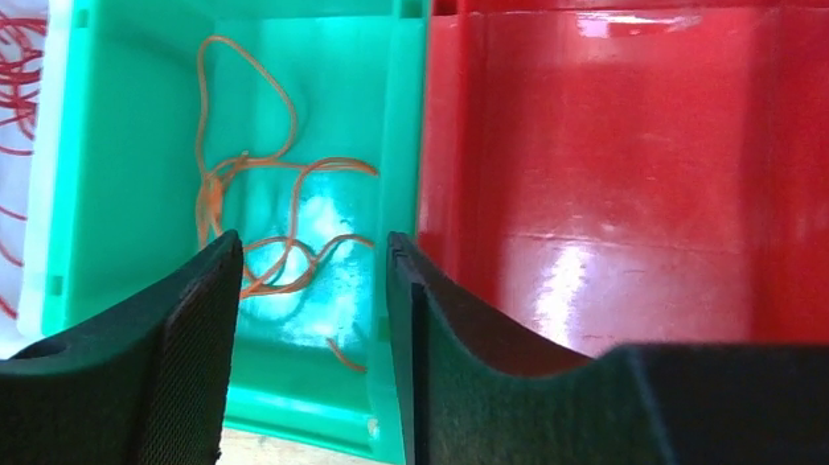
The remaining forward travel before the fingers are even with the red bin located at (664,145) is 6 cm.
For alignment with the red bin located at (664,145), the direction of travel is right.
